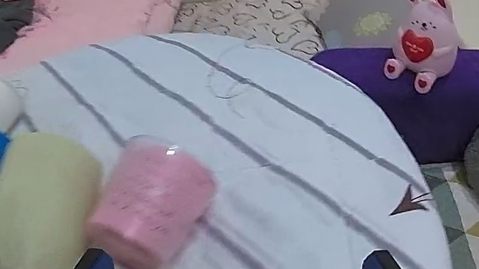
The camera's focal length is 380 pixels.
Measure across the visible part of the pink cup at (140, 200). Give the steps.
True size ≈ 6.1 cm
Opposite edges: (108, 181), (192, 232)
Size in the image = √((192 − 108)² + (232 − 181)²) = 98 px
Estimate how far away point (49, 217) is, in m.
0.210
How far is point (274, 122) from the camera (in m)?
0.320
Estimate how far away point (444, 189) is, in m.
0.629
